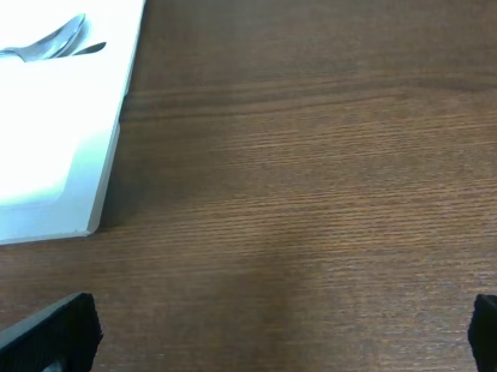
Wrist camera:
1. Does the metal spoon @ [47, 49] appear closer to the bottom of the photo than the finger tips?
no
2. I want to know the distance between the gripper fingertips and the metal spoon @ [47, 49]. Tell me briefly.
roughly 29.7 centimeters
